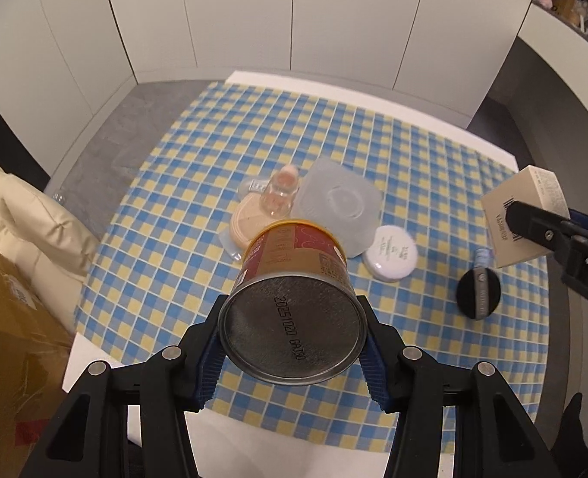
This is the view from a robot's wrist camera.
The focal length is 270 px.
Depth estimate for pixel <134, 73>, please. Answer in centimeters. About 106.6 cm
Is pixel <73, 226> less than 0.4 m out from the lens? Yes
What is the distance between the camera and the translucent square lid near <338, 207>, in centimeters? About 23.8 cm
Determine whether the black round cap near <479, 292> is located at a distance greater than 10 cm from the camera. Yes
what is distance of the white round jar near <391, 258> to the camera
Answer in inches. About 9.5 in
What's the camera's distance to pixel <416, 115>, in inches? About 14.4 in
